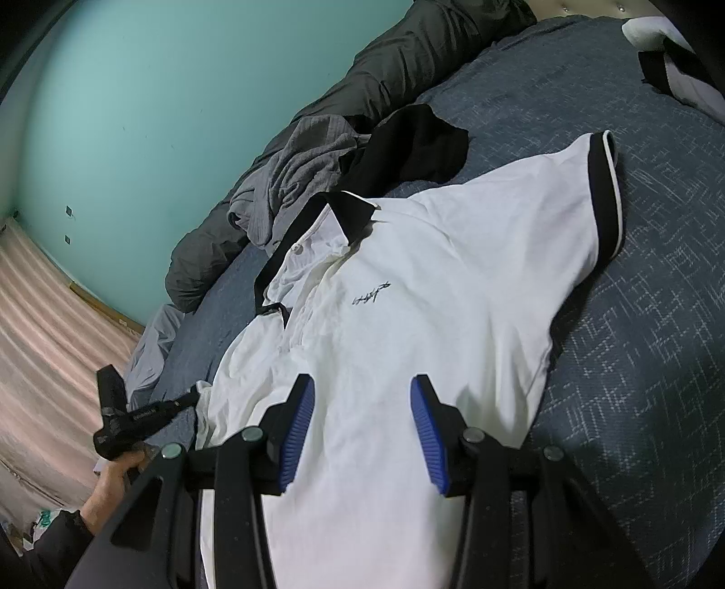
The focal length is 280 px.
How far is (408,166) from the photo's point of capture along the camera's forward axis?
0.304 m

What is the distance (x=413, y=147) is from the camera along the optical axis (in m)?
0.289

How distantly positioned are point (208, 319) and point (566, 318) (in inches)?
35.03

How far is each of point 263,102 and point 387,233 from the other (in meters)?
0.939

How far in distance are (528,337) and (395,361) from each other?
0.291 feet

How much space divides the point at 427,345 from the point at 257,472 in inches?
4.90

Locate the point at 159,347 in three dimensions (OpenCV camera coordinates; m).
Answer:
(-0.980, 0.159, 1.070)

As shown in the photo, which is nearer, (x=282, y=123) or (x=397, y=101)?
(x=397, y=101)

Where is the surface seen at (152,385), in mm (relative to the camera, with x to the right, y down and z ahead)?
(-948, 322, 955)

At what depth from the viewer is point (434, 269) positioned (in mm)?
194

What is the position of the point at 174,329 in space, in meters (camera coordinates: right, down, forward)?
(-0.969, 0.079, 1.186)

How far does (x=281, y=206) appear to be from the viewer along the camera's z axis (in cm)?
51.2

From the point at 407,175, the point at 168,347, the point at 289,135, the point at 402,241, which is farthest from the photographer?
the point at 168,347

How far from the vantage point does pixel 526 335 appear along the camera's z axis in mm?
120

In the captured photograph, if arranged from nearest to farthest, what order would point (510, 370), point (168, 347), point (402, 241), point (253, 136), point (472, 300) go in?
point (510, 370)
point (472, 300)
point (402, 241)
point (253, 136)
point (168, 347)

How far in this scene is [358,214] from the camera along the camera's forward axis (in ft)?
1.005

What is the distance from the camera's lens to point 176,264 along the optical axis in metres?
0.951

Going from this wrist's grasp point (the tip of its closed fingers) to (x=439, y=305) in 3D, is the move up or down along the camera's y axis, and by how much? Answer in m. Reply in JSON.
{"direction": "up", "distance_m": 0.042}

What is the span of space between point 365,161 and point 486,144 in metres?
0.159

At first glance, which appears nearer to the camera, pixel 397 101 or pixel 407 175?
pixel 407 175

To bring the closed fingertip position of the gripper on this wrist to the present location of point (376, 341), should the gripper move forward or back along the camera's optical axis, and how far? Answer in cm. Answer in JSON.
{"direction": "forward", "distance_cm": 7.6}

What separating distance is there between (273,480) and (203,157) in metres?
1.249

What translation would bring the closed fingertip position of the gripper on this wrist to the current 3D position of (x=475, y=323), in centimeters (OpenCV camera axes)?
(6.1, -3.1, 1.7)

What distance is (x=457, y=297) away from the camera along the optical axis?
16.6 cm

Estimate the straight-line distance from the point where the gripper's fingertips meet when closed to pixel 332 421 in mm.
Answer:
84

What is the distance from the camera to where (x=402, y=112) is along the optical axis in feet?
0.895

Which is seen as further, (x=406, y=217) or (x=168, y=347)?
(x=168, y=347)
